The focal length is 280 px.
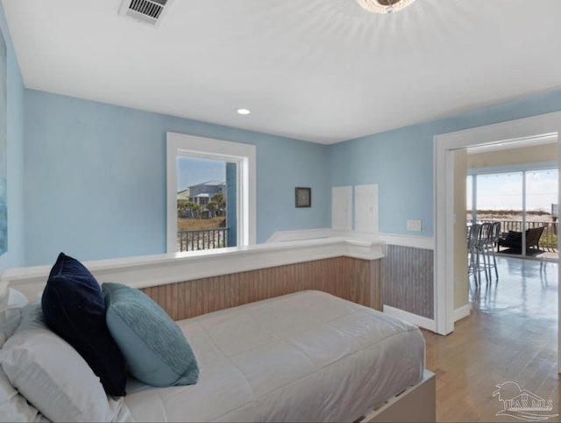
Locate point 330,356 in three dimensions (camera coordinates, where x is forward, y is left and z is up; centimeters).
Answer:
(119, -21, -61)

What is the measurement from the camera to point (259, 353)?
1.20 m

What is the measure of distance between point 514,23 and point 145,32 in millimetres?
1941

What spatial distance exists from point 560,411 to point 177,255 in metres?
2.70

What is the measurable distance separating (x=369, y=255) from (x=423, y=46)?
1490mm

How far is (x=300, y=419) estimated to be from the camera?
100 centimetres

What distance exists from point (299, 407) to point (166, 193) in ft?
7.93

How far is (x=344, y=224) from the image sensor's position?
13.6 feet

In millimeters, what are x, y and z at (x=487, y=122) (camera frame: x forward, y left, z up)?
(2713, -1984, 852)

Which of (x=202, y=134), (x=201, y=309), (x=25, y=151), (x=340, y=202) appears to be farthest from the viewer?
(x=340, y=202)

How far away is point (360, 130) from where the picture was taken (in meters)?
3.53

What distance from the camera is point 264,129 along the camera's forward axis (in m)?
3.49

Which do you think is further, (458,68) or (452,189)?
(452,189)

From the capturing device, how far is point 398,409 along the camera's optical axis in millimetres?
1299

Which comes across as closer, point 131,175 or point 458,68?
point 458,68

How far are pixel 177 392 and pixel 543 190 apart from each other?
328 inches

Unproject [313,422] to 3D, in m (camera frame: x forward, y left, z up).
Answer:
(1.03, -0.12, -0.77)

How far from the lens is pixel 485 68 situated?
1.93 meters

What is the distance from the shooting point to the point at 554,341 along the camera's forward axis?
2779 millimetres

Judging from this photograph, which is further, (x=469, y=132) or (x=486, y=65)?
(x=469, y=132)

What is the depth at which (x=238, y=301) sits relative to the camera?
187cm

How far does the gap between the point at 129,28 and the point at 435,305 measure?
3568mm

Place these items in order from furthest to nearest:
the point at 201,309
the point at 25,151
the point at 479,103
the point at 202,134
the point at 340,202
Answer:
the point at 340,202, the point at 202,134, the point at 479,103, the point at 25,151, the point at 201,309
